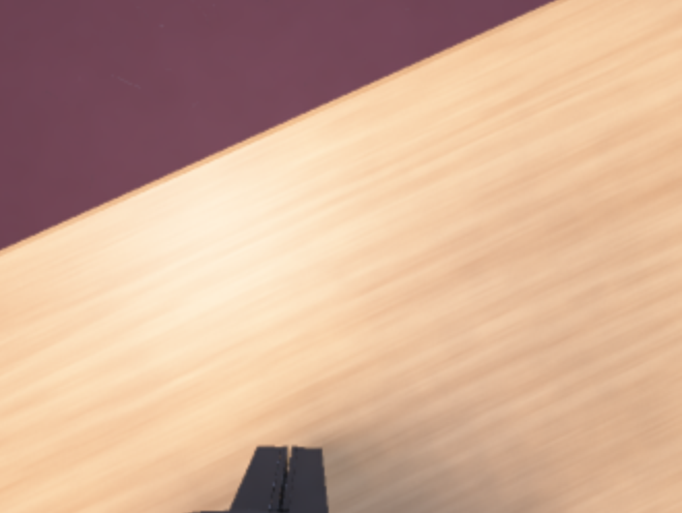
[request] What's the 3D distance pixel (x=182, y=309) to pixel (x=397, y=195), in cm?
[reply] 7.2 cm
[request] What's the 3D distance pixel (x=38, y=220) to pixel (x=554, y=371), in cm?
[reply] 83.2 cm
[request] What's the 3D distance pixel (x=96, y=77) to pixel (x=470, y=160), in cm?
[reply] 80.9 cm
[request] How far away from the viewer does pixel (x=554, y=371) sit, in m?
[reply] 0.207 m
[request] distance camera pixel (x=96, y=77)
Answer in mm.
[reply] 898 mm
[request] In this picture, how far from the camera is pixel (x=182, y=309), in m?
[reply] 0.201 m
